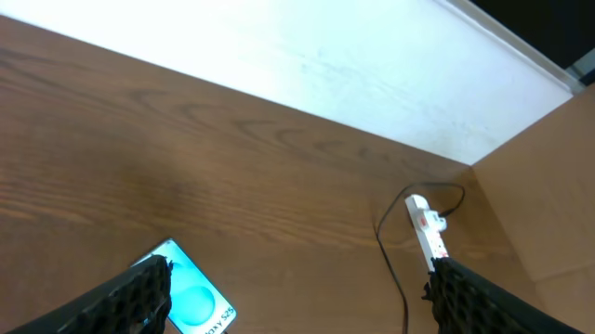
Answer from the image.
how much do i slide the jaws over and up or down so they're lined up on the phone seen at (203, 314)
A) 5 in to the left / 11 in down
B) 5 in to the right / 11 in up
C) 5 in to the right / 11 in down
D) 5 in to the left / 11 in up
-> A) 5 in to the left / 11 in down
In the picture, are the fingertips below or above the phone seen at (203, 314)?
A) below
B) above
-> B) above
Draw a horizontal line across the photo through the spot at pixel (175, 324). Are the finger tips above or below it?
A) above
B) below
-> A) above
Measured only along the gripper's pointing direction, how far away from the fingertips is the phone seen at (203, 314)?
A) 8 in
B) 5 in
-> A) 8 in
